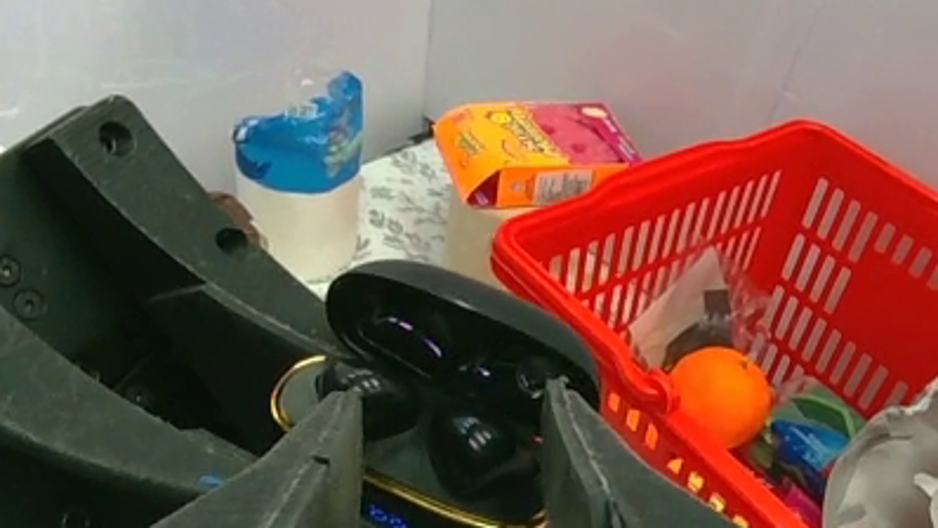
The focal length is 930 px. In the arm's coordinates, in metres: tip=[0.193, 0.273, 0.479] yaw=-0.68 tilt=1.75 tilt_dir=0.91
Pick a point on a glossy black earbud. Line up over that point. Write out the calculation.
Glossy black earbud: pixel (394, 408)
Where the gripper would land: (446, 451)
Gap right in the image ~ -0.009 m
Gap up in the image ~ 0.007 m
Image right, in the arm's axes = (cos(yaw), sin(yaw)) = (cos(-0.68), sin(-0.68)) = (0.778, -0.629)
Image up, in the arm's axes = (-sin(yaw), cos(yaw)) = (0.629, 0.778)
Move = gap right * image right + gap up * image up = -0.009 * (0.778, -0.629) + 0.007 * (0.629, 0.778) = (-0.003, 0.011) m
New position = tip + move = (0.193, 0.273) + (-0.003, 0.011) = (0.190, 0.284) m
Length of the move = sqrt((-0.003)**2 + 0.011**2) = 0.011 m
Lined up before the move (within 0.02 m)? 0.011 < 0.02, so yes
